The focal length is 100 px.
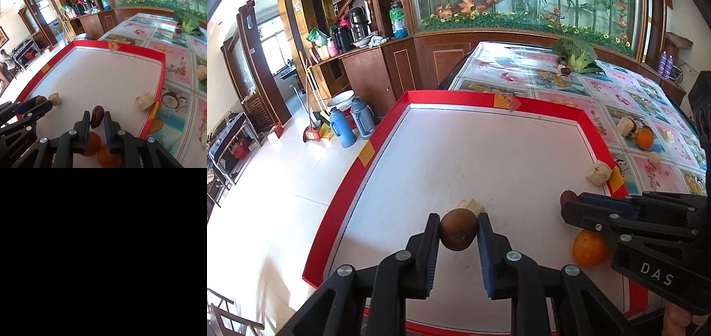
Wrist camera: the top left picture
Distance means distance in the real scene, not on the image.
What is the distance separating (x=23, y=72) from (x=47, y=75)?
10.698 ft

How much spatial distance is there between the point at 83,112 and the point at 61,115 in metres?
0.04

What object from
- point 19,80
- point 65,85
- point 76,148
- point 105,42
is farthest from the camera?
point 19,80

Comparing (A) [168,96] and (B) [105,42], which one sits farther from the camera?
(B) [105,42]

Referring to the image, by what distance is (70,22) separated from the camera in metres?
1.50

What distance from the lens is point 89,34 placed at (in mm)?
1461

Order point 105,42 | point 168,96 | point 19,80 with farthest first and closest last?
point 19,80
point 105,42
point 168,96

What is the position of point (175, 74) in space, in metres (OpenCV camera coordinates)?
(0.137, -0.020, 0.146)

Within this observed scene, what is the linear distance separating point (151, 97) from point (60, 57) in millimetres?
237

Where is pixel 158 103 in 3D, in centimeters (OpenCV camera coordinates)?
(6.3, 2.2, 9.7)

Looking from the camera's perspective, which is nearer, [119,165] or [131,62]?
[119,165]

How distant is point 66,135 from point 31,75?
2.60 m

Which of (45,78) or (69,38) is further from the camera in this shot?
(69,38)

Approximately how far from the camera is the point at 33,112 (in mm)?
97

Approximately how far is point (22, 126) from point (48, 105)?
0.182 ft

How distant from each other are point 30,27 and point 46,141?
15.401ft

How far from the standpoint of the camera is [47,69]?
21.7 centimetres

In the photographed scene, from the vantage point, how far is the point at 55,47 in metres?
2.67

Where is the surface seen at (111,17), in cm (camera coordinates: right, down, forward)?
(12.7, -91.5, 111.1)

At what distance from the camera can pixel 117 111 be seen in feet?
0.41

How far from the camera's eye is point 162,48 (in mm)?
200

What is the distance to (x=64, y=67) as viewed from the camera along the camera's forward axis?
221 mm

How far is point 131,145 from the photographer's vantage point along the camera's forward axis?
2.32 inches
